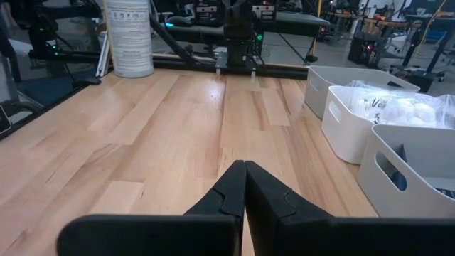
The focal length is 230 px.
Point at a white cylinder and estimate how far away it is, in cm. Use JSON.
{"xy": [125, 11], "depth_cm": 54.1}
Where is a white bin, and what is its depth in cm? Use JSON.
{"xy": [335, 77], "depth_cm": 55.3}
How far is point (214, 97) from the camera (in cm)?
54.4
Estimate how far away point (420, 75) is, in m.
3.57
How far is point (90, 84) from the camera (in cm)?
56.1
